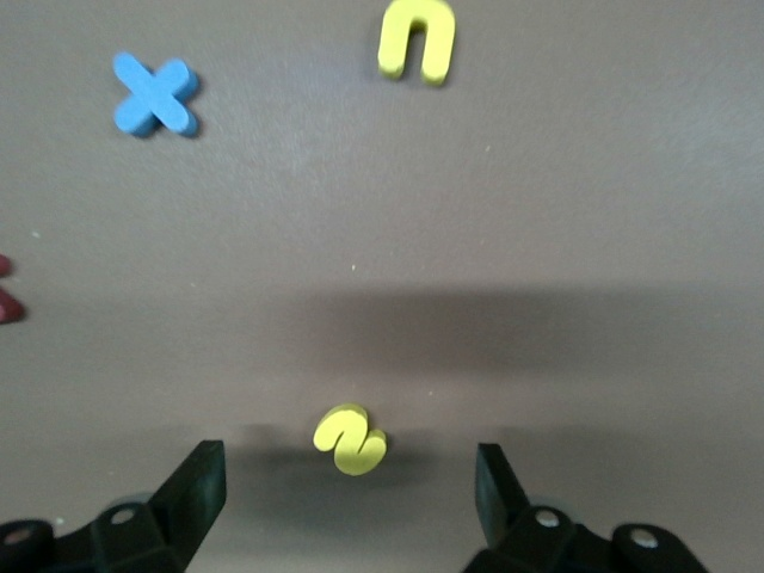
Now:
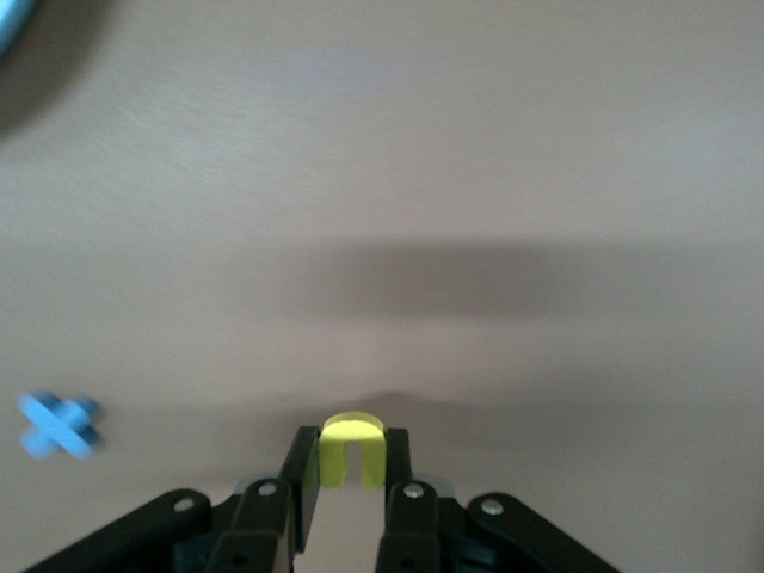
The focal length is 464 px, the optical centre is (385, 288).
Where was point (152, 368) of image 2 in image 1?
[269, 27]
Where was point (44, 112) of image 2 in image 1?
out of view
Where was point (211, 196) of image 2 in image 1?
out of view
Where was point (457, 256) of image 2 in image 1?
out of view
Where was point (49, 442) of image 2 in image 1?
[144, 111]
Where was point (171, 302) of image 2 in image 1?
out of view
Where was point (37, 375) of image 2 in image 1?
[130, 39]
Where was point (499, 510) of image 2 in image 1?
on the gripper
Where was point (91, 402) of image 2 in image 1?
[193, 74]
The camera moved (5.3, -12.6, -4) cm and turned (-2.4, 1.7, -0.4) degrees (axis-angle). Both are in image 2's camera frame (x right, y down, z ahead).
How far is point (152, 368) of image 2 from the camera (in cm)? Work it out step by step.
In image 1: (269, 27)
Lens distortion: small
With the camera's turn undone = (269, 27) rotated by (2.4, -1.7, 0.4) degrees = (253, -2)
Parallax in y = -2 - 368 = -370 px
Pixels from centre = -2 - 288 = -290 px
Depth = (focal length * move down - pixels from centre * move ahead) / parallax = (464 * (-12.6) - (-290) * (-4)) / (-370) = (-5846.4 - 1160) / (-370) = -7006.4 / (-370) = 18.9 cm
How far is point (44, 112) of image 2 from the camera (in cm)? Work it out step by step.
In image 1: out of view, so can't triangulate
Depth ~ 17.2 cm
